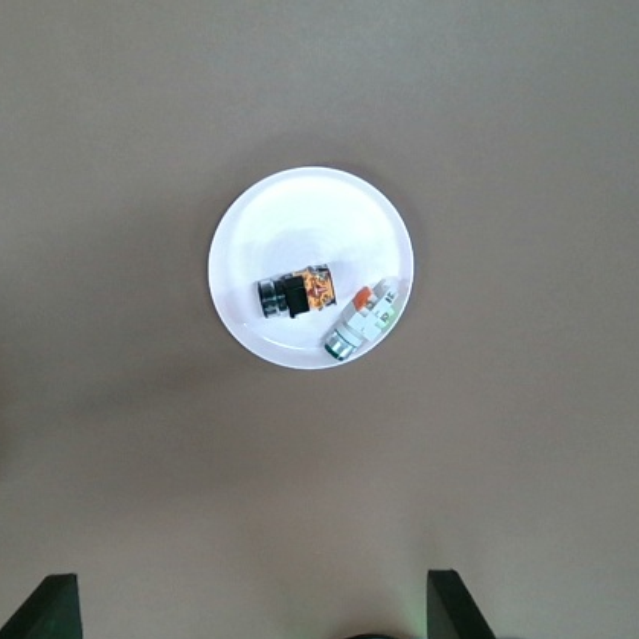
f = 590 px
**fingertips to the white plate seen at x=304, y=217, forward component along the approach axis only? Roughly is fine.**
15 inches

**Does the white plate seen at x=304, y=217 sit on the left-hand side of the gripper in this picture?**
No

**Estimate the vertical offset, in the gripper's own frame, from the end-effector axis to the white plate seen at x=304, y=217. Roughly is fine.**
Up: 6 inches

